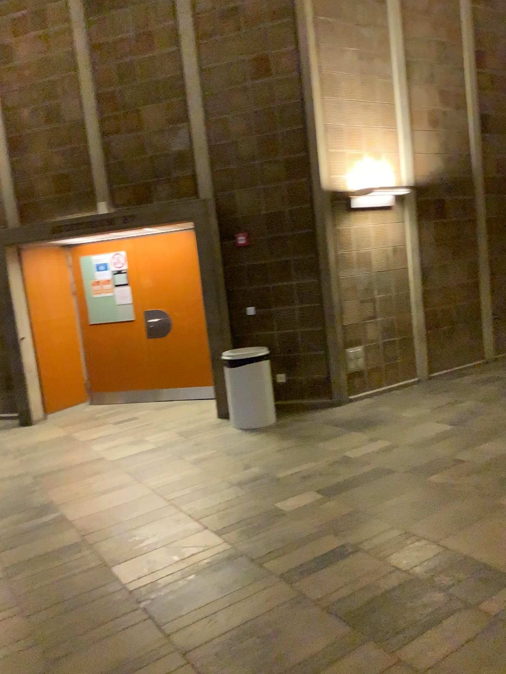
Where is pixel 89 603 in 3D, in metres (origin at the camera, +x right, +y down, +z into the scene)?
(-0.77, 1.29, 2.64)

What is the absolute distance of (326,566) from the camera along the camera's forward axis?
2723mm

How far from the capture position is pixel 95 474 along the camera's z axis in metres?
4.46

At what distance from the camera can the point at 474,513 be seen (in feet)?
10.0

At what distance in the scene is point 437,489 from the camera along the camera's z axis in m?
3.42

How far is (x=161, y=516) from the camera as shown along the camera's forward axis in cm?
352

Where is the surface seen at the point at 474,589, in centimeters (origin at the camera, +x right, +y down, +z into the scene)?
(95, 111, 239)

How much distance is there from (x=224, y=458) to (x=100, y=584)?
1.83 metres

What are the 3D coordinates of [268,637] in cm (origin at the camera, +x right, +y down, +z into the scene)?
(7, 124, 225)

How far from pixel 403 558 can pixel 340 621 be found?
555mm

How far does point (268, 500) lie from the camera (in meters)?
3.57

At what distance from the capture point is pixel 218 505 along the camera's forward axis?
3580mm

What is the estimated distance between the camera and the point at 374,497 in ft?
11.2

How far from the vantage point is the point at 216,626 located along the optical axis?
2.36m

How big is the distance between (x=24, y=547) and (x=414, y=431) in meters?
2.98
